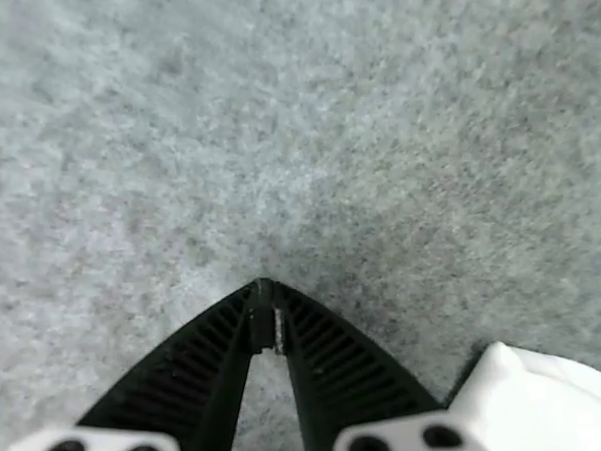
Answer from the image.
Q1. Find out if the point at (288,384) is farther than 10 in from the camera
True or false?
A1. False

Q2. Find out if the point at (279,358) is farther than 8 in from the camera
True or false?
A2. False

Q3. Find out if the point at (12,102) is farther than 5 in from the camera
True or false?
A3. False

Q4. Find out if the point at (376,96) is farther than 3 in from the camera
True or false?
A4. True

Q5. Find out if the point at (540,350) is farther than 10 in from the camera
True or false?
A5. False

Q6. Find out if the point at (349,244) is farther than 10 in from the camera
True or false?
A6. False

